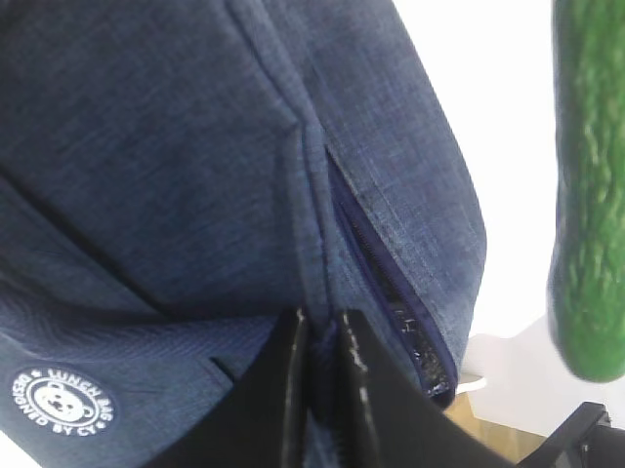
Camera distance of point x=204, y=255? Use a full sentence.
Point x=204, y=255 is at a depth of 12 cm.
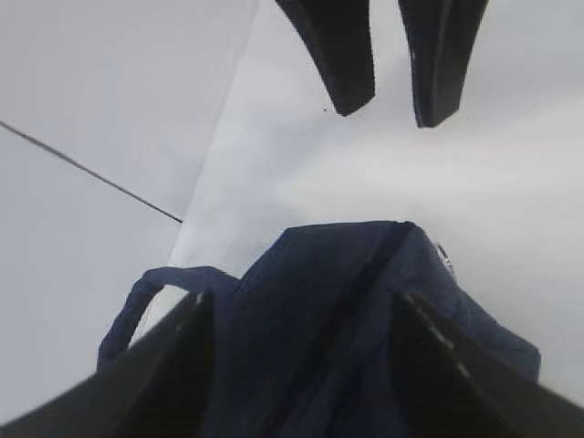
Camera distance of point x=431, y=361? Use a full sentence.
Point x=431, y=361 is at a depth of 9 cm.
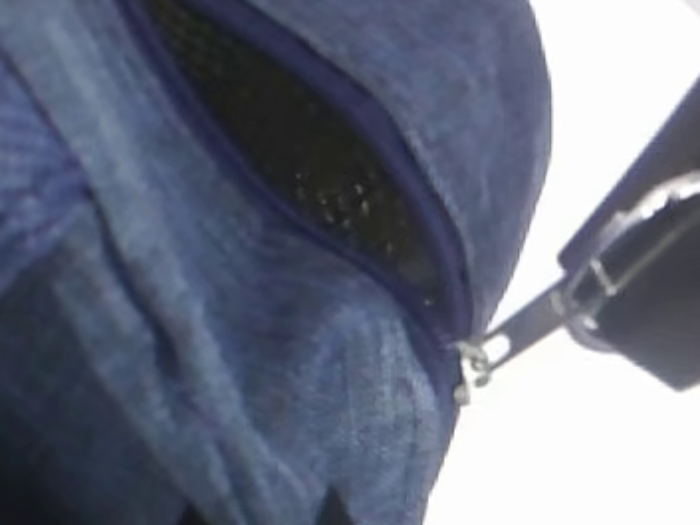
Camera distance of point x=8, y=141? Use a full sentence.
Point x=8, y=141 is at a depth of 9 cm.
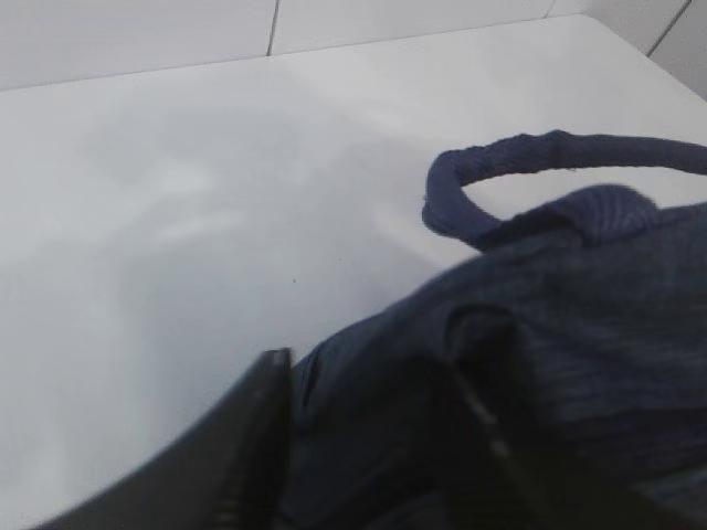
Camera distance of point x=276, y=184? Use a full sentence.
Point x=276, y=184 is at a depth of 35 cm.
